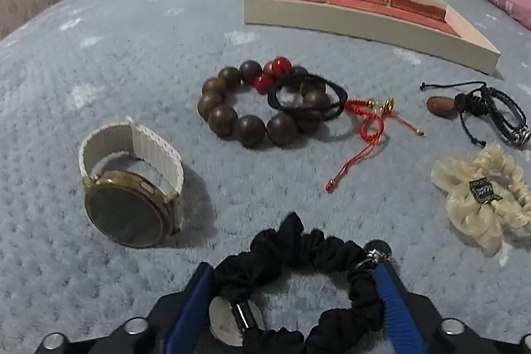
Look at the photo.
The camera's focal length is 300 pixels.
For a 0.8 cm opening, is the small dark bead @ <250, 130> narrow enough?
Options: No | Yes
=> No
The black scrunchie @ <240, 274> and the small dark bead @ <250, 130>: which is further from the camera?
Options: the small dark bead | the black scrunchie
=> the small dark bead
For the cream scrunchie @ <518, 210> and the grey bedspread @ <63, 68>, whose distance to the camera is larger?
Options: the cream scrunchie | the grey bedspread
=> the grey bedspread
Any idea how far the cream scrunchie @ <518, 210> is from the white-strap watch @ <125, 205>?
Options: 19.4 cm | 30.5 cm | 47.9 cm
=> 19.4 cm
